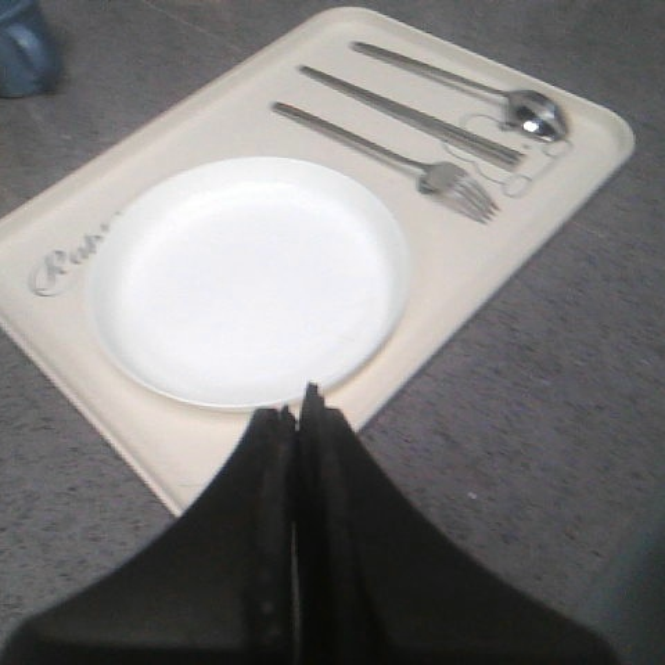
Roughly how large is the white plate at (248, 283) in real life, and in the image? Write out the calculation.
True size ≈ 18.1 cm
Opposite edges: (89, 283), (406, 283)
Apparent size = 406 - 89 = 317 px
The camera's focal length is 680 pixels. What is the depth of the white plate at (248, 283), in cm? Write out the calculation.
Depth = focal length × true size / apparent size = 680 × 18.1 / 317 = 38.8 cm
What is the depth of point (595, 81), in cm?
49.3
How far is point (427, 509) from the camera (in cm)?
31.5
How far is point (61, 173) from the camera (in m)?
0.485
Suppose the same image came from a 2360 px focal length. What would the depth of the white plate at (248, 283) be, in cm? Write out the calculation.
Depth = focal length × true size / apparent size = 2360 × 18.1 / 317 = 134.8 cm
